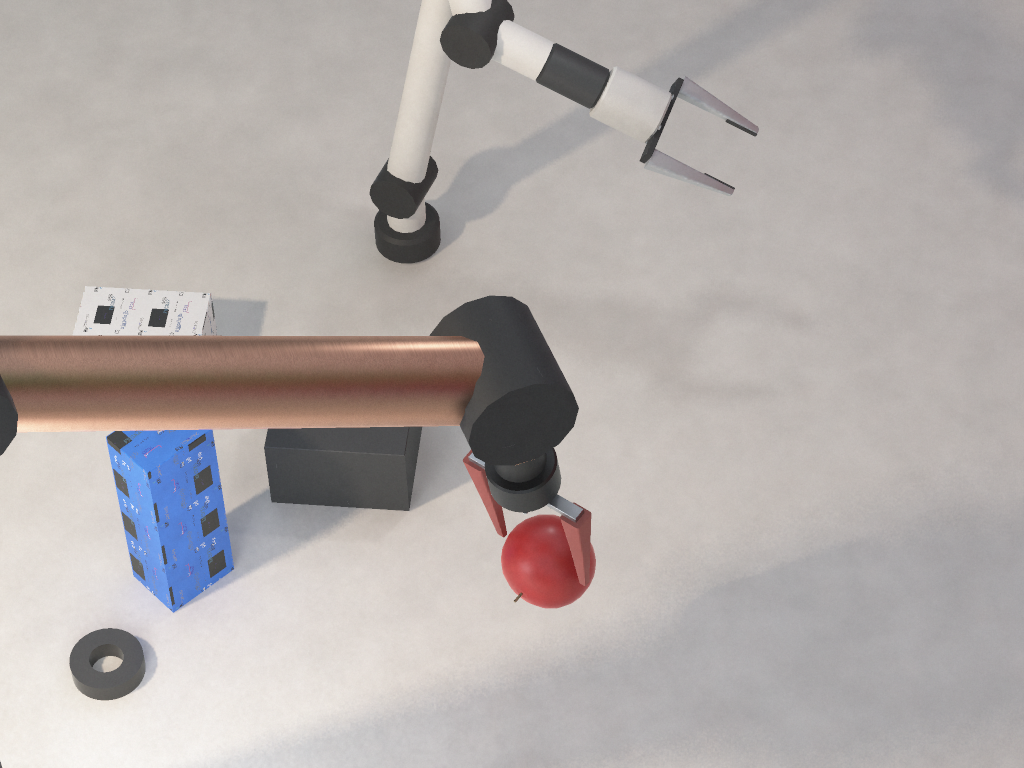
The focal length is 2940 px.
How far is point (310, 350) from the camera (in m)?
2.252
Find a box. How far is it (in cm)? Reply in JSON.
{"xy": [172, 510], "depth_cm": 267.9}
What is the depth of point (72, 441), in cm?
291.8
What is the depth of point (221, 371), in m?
2.211
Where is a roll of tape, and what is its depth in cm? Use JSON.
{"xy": [115, 678], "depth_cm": 270.5}
